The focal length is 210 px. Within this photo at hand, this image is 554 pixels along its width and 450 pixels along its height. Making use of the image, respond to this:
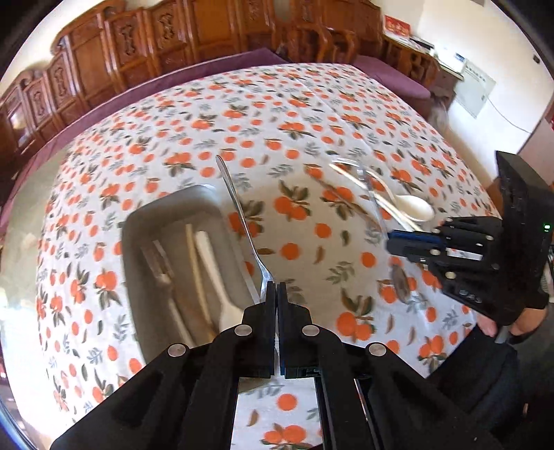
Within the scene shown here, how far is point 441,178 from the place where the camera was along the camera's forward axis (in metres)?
0.318

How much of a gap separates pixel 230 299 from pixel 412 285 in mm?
224

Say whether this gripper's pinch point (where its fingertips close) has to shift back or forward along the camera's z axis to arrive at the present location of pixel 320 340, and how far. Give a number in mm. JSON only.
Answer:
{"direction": "back", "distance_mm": 57}

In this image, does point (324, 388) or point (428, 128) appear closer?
point (324, 388)

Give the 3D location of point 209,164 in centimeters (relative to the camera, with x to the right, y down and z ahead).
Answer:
(-10.4, -11.0, 30.3)

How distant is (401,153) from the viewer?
33.6 cm

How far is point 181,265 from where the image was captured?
0.759 ft

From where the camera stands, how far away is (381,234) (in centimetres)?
25.8

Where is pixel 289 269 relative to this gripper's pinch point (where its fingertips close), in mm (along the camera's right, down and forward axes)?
(15, 4, 106)

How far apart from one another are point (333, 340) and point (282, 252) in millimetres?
173

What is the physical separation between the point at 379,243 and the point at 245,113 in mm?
337

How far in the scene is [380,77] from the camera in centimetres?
72.3

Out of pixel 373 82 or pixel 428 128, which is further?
pixel 373 82

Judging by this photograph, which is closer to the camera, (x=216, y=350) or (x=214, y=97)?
(x=216, y=350)

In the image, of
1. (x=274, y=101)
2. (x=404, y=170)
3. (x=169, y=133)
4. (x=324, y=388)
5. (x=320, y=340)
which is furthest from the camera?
(x=274, y=101)

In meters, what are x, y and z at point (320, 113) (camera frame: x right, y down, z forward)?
(0.090, -0.249, 0.376)

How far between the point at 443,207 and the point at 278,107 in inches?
14.55

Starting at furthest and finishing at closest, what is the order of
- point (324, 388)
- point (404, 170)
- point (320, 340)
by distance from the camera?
point (404, 170)
point (320, 340)
point (324, 388)

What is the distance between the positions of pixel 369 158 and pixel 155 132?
416 mm

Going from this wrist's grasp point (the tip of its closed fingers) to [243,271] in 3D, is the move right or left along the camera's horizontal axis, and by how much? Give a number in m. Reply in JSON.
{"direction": "left", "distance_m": 0.036}

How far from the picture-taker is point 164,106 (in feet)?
1.302

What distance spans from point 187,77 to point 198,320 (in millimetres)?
1009

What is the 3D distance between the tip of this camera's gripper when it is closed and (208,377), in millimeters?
80

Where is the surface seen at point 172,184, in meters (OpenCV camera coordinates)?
(-0.156, -0.077, 0.287)

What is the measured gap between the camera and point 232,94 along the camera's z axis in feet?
1.334

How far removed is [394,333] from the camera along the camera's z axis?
0.665ft

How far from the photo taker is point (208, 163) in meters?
0.304
